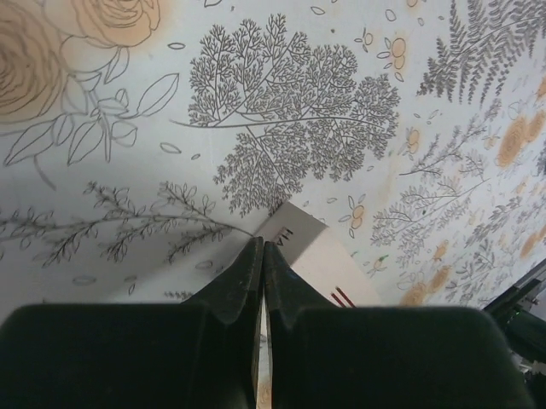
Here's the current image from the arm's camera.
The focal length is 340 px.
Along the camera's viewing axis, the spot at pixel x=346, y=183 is 0.196 meters out.
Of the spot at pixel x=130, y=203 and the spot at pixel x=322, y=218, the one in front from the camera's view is the spot at pixel x=130, y=203.
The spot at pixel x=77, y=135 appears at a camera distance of 0.113 meters.
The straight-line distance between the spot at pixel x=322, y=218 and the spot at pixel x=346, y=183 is 0.025 meters.
